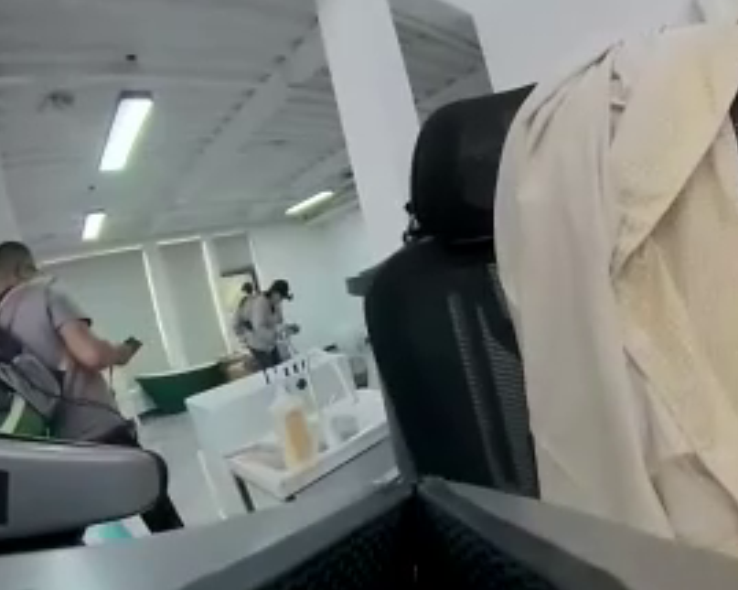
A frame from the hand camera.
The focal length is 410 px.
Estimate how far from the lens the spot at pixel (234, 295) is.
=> ~555 cm
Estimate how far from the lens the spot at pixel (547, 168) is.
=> ~31 cm
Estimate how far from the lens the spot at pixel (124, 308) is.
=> ~533 cm
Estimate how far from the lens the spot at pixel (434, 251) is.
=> ~42 cm
